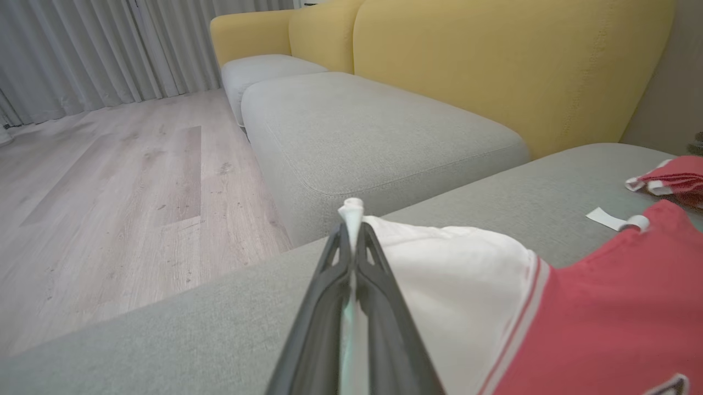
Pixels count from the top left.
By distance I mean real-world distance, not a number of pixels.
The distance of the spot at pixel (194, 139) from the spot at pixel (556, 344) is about 1965 mm.
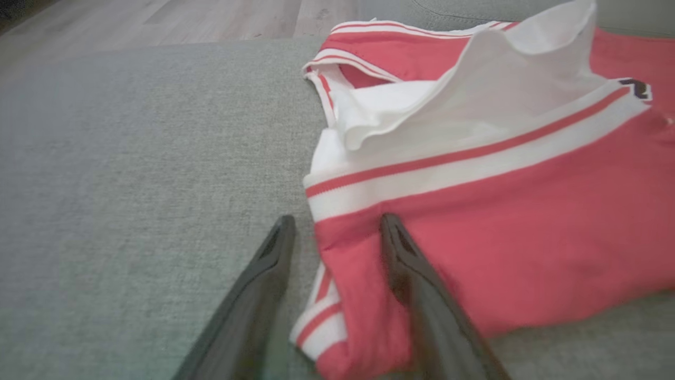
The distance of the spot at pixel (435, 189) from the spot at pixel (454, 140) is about 22 mm.
